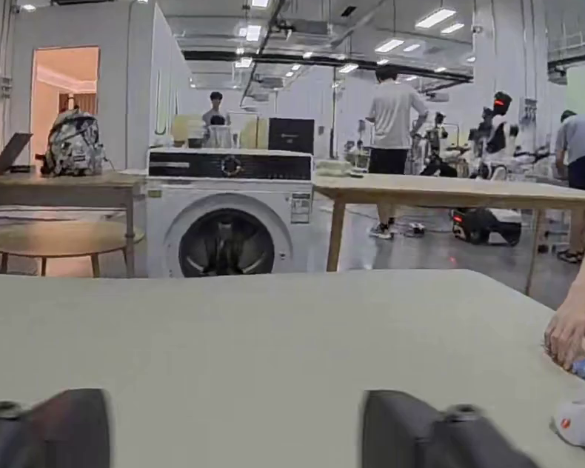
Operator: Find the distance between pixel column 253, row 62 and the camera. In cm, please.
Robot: around 755cm
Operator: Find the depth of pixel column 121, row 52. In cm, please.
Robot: around 567cm
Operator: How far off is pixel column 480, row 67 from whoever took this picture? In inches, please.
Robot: around 245in
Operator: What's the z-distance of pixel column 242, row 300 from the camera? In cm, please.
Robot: around 86cm
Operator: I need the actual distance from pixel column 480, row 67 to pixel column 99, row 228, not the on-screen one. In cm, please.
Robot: around 653cm
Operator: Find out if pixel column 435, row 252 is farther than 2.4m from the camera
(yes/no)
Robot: yes
